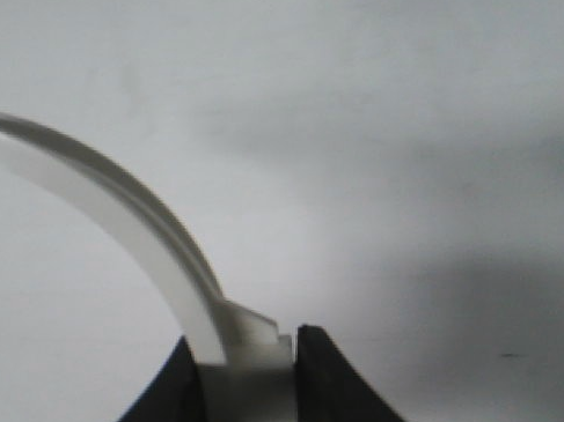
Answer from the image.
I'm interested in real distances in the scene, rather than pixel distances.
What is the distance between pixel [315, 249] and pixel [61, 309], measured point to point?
It comes to 4.7 inches.
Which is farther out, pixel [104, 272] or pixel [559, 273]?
Probably pixel [104, 272].
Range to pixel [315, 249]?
Approximately 9.2 inches.
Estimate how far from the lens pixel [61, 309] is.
Roughly 10.1 inches.
